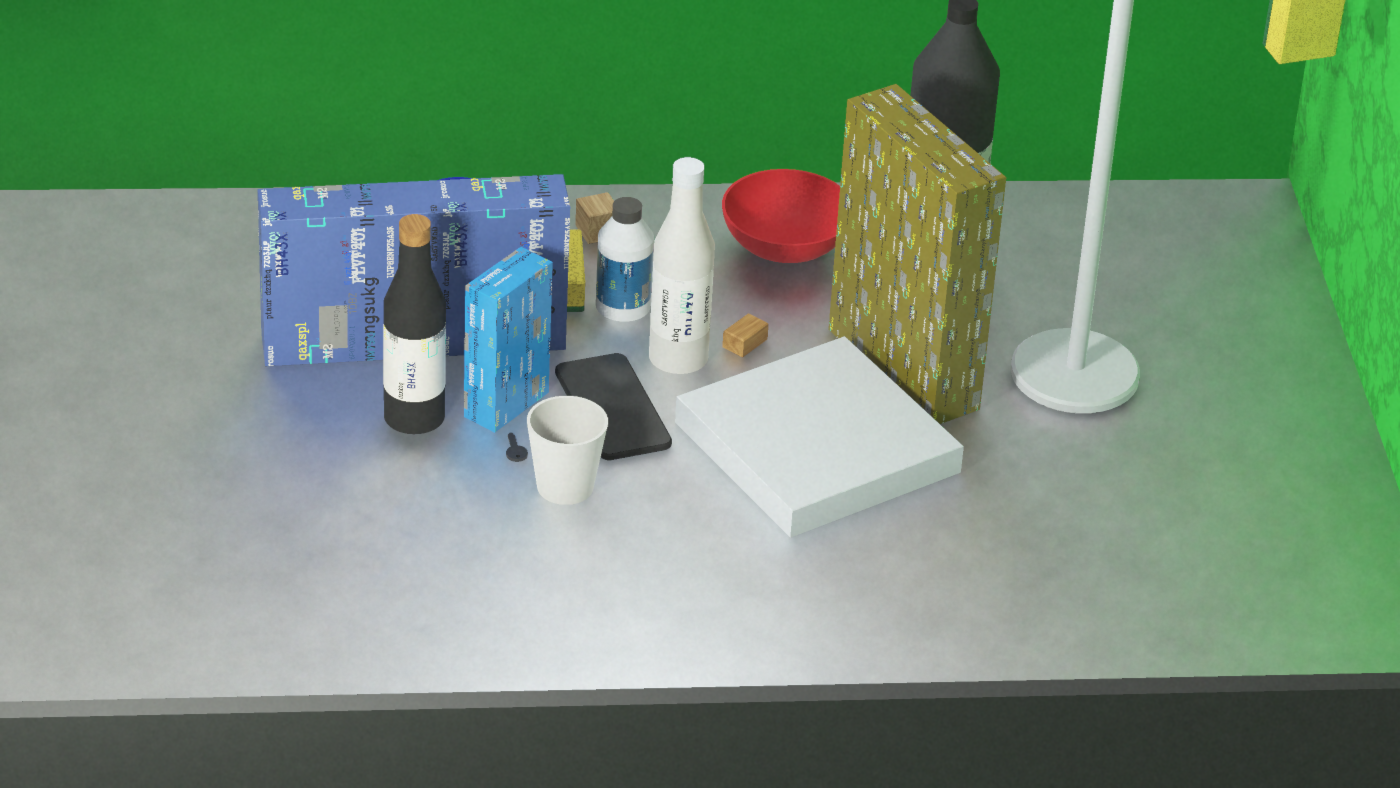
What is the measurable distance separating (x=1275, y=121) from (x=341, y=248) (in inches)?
85.94

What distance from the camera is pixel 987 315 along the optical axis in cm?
383.6

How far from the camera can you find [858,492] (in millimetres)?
3759

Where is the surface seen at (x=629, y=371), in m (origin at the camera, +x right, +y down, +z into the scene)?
(-0.070, -0.022, 3.921)

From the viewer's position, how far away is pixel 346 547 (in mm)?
3699

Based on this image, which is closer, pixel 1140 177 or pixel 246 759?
pixel 246 759

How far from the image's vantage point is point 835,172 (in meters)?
5.505

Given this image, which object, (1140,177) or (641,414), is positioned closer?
(641,414)

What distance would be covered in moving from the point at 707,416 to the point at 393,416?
0.306 metres

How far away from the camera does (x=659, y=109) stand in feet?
18.406

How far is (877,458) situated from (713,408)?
172 millimetres

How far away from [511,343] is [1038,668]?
0.609 metres

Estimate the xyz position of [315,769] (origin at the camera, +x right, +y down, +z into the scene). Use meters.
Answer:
(-0.320, 0.313, 3.277)

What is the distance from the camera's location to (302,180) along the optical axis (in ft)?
17.812

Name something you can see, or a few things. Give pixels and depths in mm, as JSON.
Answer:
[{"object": "key", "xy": [515, 450], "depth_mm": 3820}, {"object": "block", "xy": [745, 335], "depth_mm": 3953}]

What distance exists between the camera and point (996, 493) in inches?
149.91

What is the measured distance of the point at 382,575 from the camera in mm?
3669

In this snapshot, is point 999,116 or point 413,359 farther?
point 999,116
